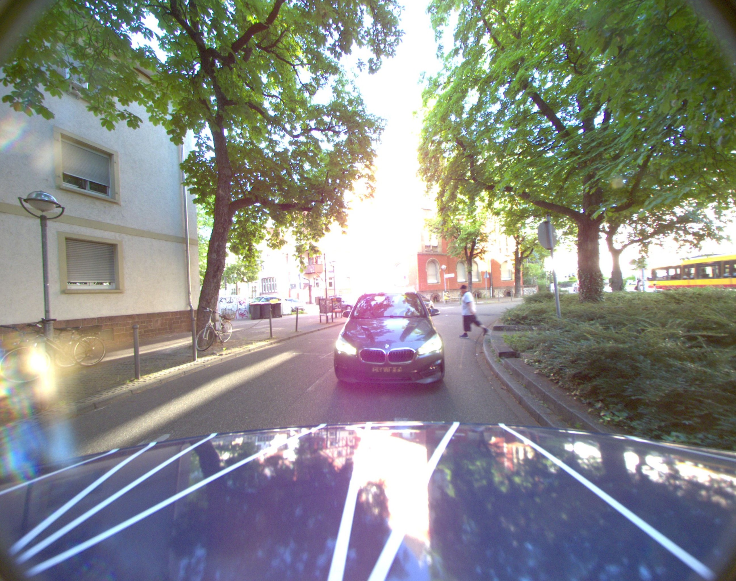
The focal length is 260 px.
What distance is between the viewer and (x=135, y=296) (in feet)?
30.0

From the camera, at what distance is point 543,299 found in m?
12.6

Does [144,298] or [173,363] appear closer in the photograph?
[173,363]

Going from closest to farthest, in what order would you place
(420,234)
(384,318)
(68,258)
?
(384,318), (68,258), (420,234)

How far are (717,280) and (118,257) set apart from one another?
42.0m

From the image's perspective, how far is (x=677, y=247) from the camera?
1570cm

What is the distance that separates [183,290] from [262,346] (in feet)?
17.0

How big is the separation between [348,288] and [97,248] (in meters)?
37.7

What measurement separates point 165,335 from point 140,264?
108 inches

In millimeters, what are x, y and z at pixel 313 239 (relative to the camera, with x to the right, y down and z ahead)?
(-2705, -2636, 12538)

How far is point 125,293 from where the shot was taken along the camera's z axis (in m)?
8.88

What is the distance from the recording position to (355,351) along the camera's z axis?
13.0 ft

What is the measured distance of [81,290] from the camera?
799cm

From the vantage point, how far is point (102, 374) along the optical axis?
5.85 metres

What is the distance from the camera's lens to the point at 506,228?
14.3 metres

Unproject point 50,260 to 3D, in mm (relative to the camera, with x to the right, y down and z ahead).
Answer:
(-8919, -926, 7229)

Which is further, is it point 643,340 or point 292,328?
point 292,328

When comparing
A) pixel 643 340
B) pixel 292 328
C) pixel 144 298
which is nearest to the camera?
pixel 643 340

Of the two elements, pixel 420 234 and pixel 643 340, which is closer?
pixel 643 340

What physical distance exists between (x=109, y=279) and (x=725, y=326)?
561 inches

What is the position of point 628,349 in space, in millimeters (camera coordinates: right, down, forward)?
(2797, 610, 2794)

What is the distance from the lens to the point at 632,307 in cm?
882

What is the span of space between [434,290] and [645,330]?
24048 millimetres
